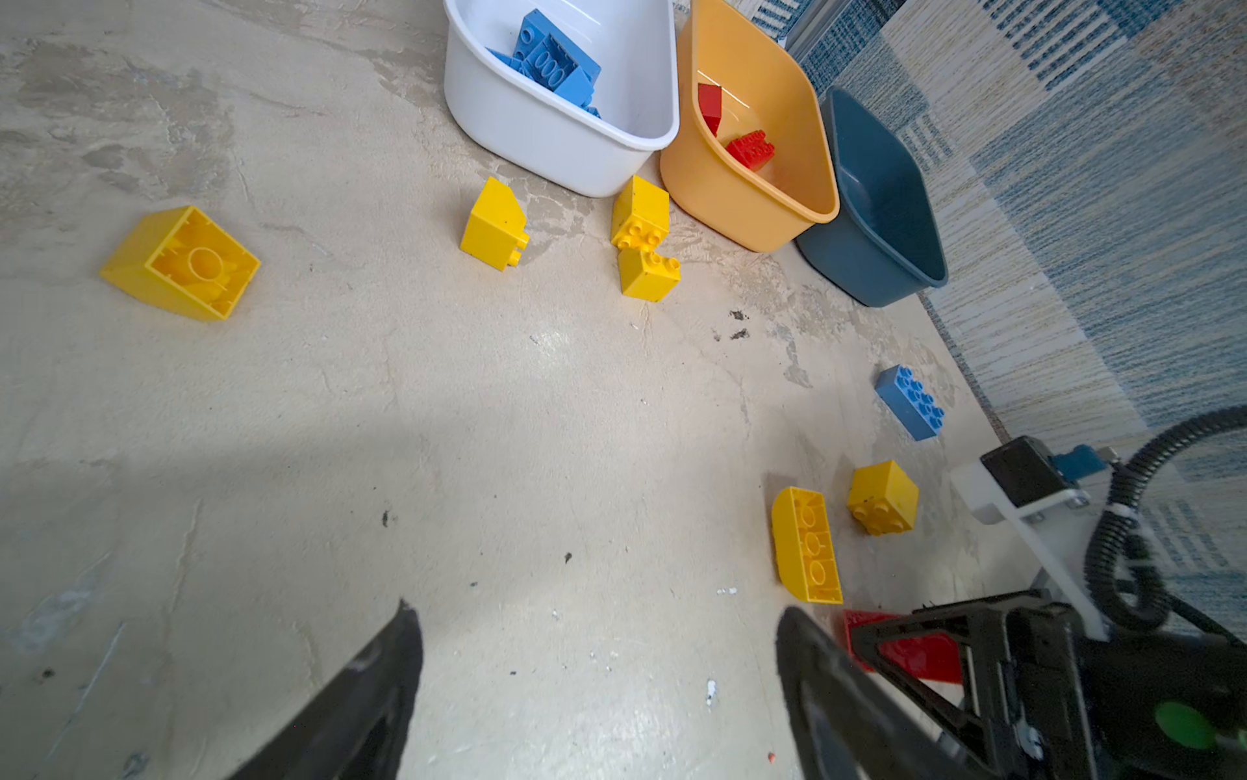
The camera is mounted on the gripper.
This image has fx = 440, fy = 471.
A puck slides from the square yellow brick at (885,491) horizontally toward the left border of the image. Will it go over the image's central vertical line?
yes

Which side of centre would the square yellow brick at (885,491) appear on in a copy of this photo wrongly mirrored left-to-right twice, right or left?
right

